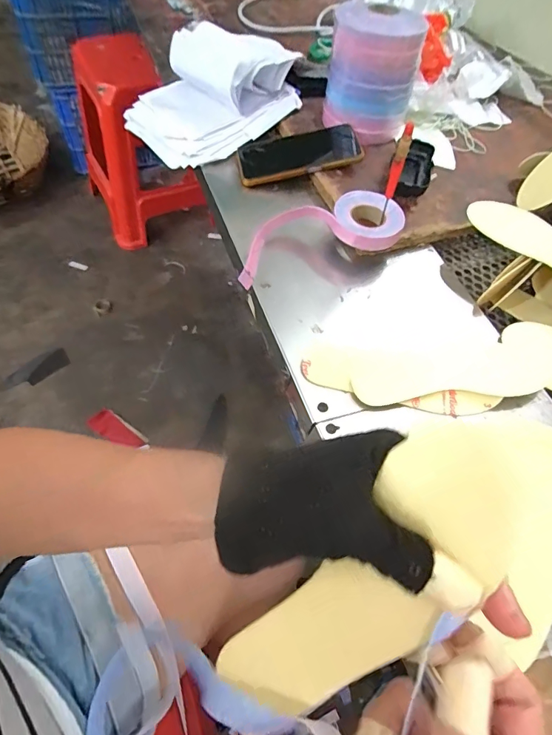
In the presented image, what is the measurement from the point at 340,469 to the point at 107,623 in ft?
1.00

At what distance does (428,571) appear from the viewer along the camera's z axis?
16.9 cm

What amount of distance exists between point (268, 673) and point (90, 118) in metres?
1.86

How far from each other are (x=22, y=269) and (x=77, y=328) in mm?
320

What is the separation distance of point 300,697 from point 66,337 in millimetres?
1235

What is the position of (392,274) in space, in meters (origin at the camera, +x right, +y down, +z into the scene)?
(0.136, -0.108, 0.500)

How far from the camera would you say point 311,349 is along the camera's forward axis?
1.414 feet

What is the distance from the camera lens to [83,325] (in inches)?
50.67

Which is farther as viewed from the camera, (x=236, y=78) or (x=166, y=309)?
(x=166, y=309)

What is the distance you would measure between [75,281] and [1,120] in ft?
2.66

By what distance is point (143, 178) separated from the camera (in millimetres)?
1763

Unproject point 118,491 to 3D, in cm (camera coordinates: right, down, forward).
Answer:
(-8.7, 6.8, 23.4)

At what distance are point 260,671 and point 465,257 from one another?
1.699ft

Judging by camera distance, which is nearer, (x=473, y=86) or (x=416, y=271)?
(x=416, y=271)

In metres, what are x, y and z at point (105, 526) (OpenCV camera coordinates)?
(-0.097, 0.091, 0.244)

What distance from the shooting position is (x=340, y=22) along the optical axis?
1.732ft

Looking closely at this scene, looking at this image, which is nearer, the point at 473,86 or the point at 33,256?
the point at 473,86

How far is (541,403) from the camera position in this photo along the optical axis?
418mm

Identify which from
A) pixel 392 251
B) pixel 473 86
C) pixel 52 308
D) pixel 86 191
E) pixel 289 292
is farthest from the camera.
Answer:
pixel 86 191

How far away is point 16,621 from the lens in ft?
1.18

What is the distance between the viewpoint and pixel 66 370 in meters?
1.21

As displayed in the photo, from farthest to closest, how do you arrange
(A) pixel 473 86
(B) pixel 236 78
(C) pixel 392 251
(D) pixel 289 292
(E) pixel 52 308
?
(E) pixel 52 308
(A) pixel 473 86
(B) pixel 236 78
(C) pixel 392 251
(D) pixel 289 292

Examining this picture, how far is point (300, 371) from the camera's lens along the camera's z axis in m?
0.42
